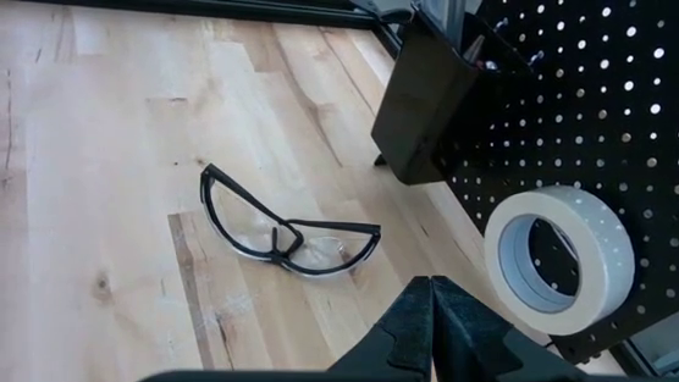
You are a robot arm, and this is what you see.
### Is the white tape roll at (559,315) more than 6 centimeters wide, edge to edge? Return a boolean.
True

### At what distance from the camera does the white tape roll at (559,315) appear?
The depth is 30.1 centimeters.

